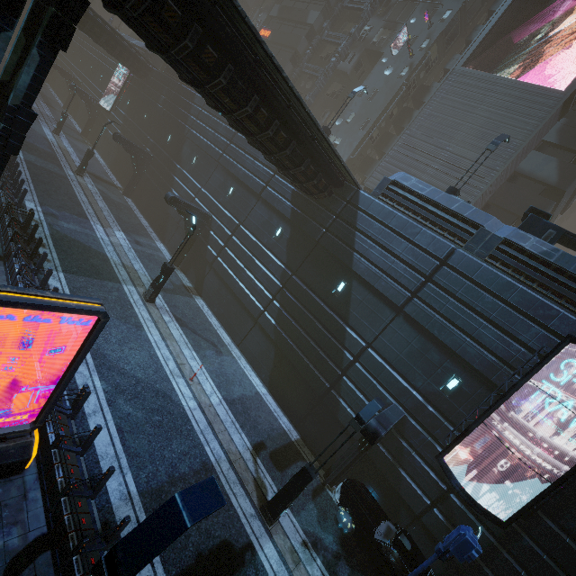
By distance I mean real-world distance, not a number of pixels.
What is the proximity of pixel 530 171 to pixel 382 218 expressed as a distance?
18.4 metres

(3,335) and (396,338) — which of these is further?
(396,338)

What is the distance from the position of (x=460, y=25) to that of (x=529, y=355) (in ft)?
118

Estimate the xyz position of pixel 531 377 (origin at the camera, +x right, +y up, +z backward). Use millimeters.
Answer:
(8651, -3182, -10234)

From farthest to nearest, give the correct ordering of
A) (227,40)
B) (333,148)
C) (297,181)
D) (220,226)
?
(220,226) → (297,181) → (333,148) → (227,40)

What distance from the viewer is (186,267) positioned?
22.6 meters

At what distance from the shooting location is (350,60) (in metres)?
33.6

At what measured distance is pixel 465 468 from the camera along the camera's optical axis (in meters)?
11.1

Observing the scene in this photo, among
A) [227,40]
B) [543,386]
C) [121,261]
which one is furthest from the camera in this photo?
[121,261]

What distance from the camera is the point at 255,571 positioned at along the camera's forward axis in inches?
331

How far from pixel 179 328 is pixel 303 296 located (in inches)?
282

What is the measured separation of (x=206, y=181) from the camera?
2333 cm

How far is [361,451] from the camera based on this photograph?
12.9 metres

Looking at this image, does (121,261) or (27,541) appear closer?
(27,541)

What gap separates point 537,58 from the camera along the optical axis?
38.8 meters

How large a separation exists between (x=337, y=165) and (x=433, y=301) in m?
8.34

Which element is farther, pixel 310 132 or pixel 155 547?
pixel 310 132

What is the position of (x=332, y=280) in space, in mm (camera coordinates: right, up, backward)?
(2441, 419, -15781)

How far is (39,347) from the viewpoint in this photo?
358 inches

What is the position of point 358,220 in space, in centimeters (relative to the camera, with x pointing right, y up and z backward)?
(378, 363, -1539)

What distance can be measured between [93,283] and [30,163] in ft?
47.1

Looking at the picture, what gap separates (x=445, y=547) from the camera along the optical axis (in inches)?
284

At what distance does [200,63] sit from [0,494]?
12404mm
